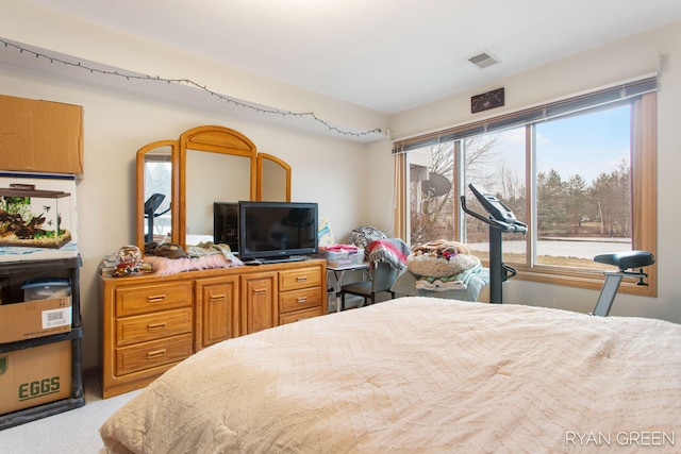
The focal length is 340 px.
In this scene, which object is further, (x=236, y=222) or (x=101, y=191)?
(x=236, y=222)

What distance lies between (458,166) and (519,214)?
2.71ft

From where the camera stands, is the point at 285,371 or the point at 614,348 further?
the point at 614,348

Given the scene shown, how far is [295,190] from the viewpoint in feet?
12.3

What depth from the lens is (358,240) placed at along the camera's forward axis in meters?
4.00

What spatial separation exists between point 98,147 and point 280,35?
5.29 feet

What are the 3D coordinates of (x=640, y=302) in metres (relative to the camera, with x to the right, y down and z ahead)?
(2.11, 0.53, 2.39)

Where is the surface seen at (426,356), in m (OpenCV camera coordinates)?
(0.27, 0.40, 1.05)

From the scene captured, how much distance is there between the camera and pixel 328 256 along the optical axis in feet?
11.5

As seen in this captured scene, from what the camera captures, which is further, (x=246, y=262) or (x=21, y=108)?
(x=246, y=262)

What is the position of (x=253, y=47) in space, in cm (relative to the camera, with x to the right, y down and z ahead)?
(-67, -138, 260)

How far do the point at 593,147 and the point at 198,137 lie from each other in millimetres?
3307

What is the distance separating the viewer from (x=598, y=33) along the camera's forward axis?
240 centimetres

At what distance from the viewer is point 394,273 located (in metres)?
3.61

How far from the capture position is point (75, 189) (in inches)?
84.7

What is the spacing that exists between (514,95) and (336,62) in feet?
5.32

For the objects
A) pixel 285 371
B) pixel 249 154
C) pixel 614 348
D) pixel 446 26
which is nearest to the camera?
pixel 285 371

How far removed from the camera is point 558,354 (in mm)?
1050

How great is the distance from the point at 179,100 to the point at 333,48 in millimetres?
1410

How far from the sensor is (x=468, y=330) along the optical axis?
1.31 metres

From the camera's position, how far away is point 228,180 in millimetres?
3166

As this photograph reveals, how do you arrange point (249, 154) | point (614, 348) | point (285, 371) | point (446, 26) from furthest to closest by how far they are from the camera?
point (249, 154)
point (446, 26)
point (614, 348)
point (285, 371)

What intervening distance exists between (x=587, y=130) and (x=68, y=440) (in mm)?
4067
